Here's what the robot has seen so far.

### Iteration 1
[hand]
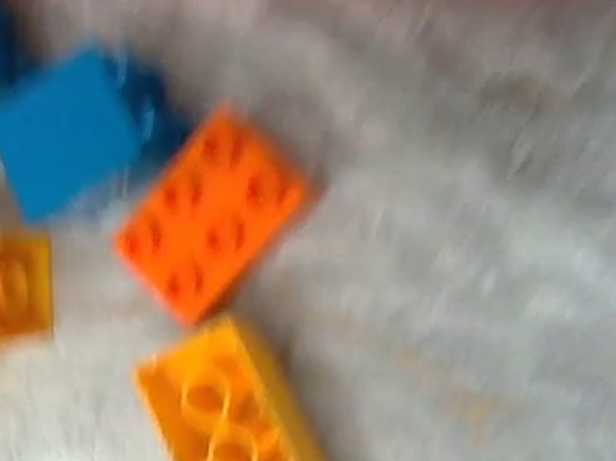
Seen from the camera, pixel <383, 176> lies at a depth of 21.4 centimetres.

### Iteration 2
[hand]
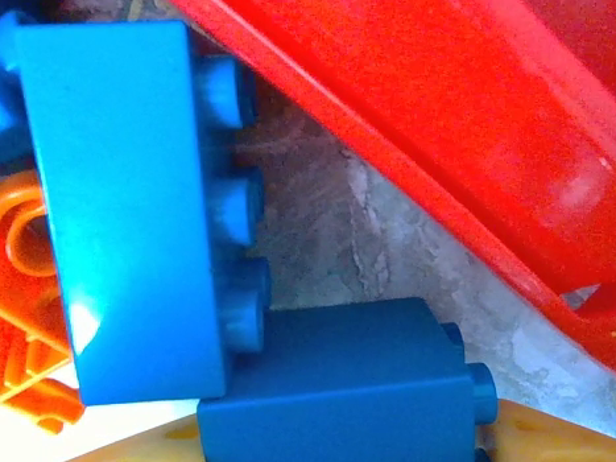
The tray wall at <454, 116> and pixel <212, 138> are 3.3 centimetres apart.

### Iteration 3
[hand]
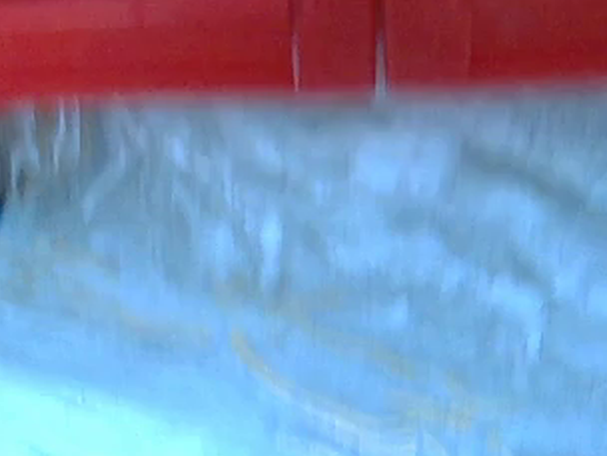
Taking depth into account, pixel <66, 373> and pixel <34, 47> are 9.2 centimetres apart.
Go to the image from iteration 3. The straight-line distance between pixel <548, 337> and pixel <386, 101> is 6.7 centimetres.

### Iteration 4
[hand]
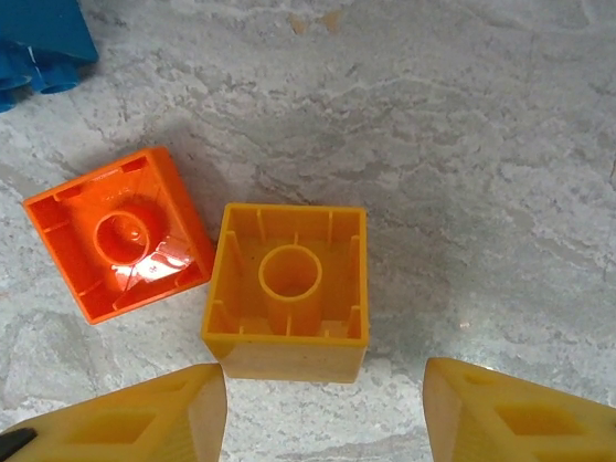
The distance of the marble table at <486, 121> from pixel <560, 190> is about 2.5 centimetres.
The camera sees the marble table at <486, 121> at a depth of 9.8 centimetres.

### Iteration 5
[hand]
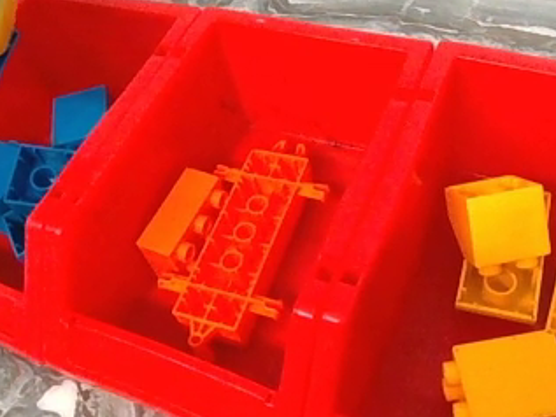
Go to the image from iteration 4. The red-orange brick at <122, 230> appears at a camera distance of 10.2 centimetres.
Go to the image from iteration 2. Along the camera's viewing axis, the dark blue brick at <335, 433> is 7.1 centimetres out.
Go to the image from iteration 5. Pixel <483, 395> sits 25.0 centimetres from the camera.
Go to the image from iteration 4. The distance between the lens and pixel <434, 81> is 9.6 centimetres.
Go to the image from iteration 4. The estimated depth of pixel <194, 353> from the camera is 11.7 centimetres.
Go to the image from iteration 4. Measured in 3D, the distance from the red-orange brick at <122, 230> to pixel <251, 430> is 6.6 centimetres.
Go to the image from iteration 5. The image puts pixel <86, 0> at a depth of 36.3 centimetres.
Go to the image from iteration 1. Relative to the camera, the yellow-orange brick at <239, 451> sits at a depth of 20.6 centimetres.
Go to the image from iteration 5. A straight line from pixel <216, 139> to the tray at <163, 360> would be 13.6 centimetres long.
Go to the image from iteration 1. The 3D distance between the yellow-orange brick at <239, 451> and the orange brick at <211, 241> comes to 5.5 centimetres.
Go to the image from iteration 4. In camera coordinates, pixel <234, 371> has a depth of 10.1 centimetres.
